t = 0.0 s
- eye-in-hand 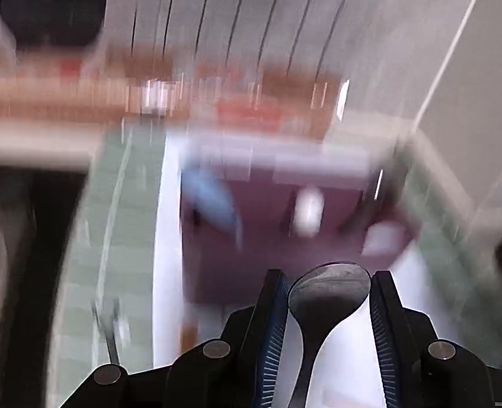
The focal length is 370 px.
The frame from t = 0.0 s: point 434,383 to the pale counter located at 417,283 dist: 34.6 centimetres
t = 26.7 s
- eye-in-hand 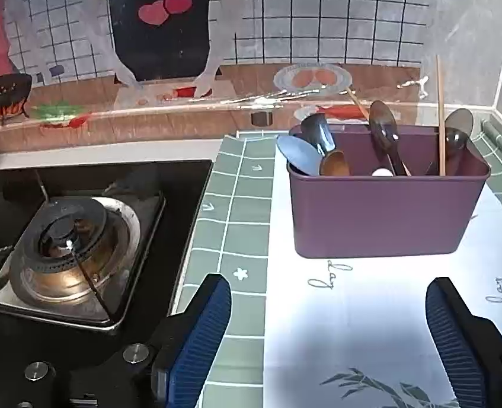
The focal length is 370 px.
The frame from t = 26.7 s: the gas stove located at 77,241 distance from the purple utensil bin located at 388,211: 32.7 centimetres
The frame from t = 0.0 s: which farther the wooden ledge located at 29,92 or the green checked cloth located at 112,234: the wooden ledge
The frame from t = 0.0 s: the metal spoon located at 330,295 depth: 12.7 centimetres
